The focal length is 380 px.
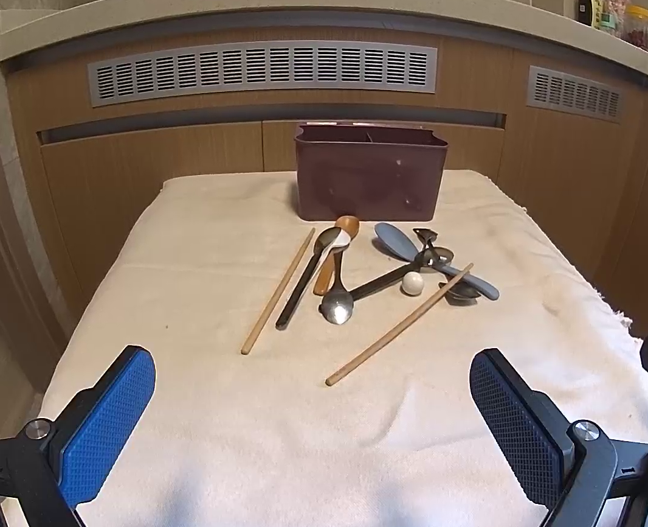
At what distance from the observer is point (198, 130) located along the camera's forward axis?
567 millimetres

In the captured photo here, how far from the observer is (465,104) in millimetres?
579

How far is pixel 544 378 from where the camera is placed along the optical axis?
255 mm

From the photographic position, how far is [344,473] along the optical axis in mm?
202

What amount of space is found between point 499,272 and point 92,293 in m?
0.791

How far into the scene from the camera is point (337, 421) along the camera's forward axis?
0.234 meters

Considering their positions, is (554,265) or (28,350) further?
(28,350)

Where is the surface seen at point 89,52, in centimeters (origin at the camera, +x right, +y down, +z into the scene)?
(-39.4, -34.9, 46.3)

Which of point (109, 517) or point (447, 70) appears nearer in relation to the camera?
point (109, 517)

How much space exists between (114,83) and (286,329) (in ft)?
1.677

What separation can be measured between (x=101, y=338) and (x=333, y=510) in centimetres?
23.7

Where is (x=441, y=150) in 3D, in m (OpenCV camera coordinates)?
(0.142, -0.134, 0.420)

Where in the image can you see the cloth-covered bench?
(528, 371)

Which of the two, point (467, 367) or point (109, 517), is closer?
point (109, 517)

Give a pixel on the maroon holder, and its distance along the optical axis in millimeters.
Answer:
[369,178], 439 millimeters

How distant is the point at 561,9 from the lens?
2.551 ft

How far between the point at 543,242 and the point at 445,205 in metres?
0.153

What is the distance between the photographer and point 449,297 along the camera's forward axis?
0.345 m

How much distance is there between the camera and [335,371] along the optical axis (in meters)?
0.274
